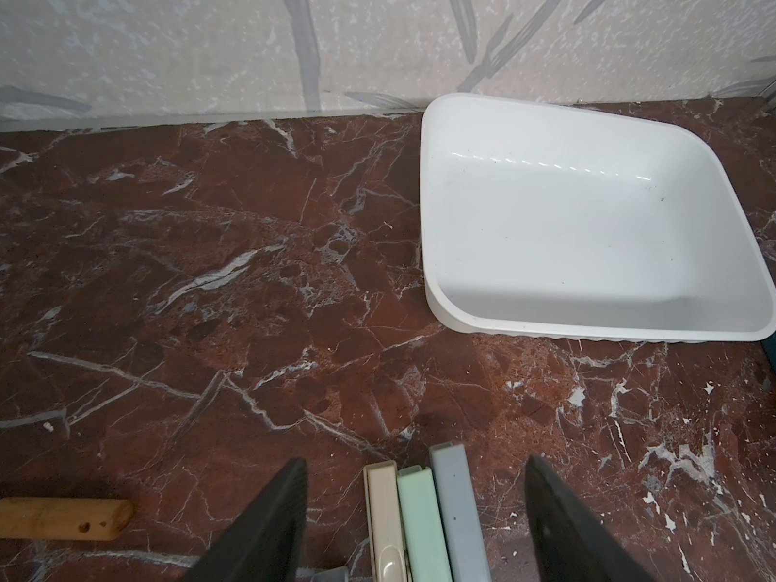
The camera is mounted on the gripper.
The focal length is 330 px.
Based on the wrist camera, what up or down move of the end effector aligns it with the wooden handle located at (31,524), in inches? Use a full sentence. In tool coordinates, the vertical delta from the gripper's pointing axis to the wooden handle located at (31,524) is 5.4 inches down.
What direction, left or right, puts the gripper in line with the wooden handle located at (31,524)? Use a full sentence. In this image, the wooden handle located at (31,524) sits on the gripper's left.
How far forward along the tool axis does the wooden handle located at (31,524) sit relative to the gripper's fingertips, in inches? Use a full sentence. Along where the gripper points, the separation between its tips and the wooden handle located at (31,524) is 2.5 inches.
